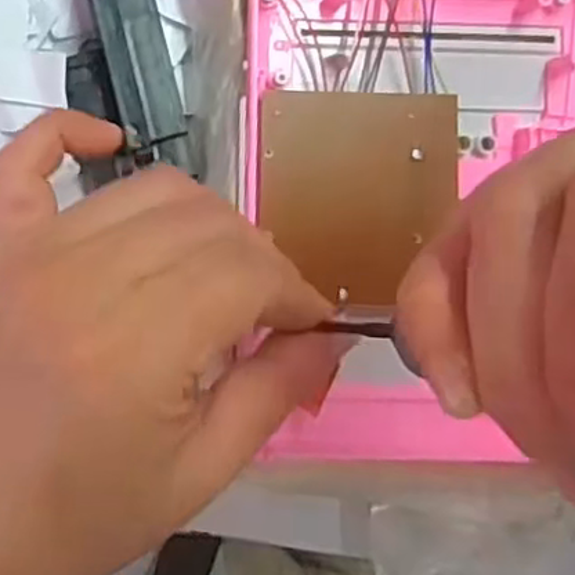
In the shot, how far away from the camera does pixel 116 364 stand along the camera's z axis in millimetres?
194

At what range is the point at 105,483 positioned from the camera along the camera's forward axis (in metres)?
0.209

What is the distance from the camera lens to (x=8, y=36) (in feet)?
0.968

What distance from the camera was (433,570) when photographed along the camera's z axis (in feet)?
1.052

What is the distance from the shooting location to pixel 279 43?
0.954 ft

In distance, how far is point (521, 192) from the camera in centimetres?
14.2

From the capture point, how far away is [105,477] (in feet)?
0.680

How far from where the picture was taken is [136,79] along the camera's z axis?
283 mm
